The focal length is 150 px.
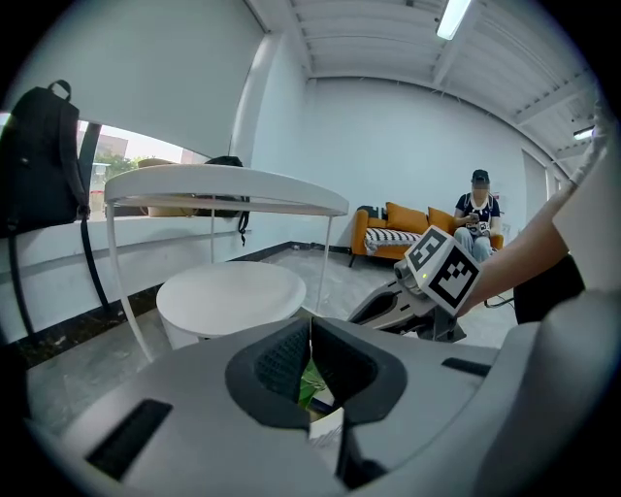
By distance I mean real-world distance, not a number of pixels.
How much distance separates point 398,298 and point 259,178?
0.23 meters

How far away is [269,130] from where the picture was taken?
42.13 inches

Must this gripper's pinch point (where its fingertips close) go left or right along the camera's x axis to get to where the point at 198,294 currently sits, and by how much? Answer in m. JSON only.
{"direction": "left", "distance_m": 0.305}

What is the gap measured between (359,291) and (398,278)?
755 millimetres

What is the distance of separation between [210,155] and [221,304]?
1032 mm

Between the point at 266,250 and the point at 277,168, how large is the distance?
0.83 metres

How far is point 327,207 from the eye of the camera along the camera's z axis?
0.20 m

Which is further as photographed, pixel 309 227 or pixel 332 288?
pixel 309 227

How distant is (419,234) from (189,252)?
199.1cm

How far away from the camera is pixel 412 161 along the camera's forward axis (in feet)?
5.14

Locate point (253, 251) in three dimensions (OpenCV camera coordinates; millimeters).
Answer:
(-464, 47, 1212)

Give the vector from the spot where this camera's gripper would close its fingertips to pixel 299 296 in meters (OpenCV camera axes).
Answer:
(-0.032, 0.082, 0.274)

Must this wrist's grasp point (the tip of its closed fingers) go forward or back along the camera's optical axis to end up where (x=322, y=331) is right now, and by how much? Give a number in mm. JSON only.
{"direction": "back", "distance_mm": 20}

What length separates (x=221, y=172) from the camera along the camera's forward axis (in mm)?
111

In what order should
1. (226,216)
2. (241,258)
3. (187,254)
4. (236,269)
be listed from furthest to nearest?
(241,258) > (226,216) > (187,254) > (236,269)

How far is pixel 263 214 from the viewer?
4.125ft

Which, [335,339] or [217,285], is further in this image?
[217,285]

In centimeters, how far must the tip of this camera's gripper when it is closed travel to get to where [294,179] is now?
13.3

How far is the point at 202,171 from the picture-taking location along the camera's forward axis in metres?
0.10

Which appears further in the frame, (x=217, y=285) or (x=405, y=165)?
(x=405, y=165)

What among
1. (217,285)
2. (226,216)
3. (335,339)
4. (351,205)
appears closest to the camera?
(335,339)

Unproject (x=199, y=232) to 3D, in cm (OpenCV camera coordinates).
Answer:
(-56.1, -7.2, 65.9)

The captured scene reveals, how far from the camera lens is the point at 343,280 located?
1058 millimetres

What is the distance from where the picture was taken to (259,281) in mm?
472

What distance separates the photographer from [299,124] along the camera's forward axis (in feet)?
5.37

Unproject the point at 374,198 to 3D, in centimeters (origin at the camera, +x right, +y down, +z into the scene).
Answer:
(85.7, -62.4, 177.2)

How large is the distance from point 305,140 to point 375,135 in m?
0.98
